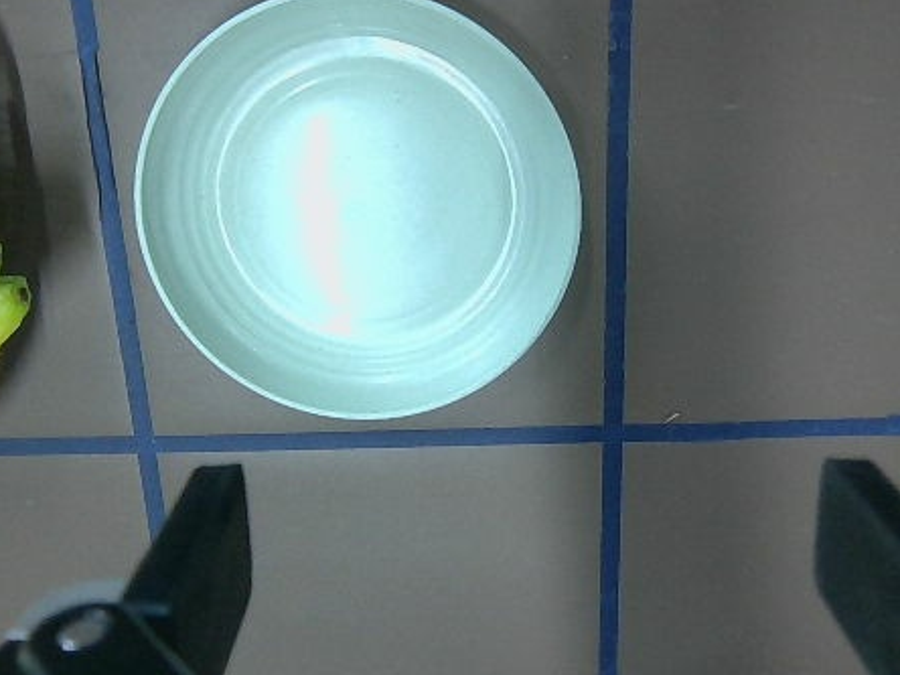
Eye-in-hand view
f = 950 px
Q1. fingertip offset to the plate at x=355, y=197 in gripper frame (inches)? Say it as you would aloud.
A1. Left by three inches; up by zero inches; forward by eleven inches

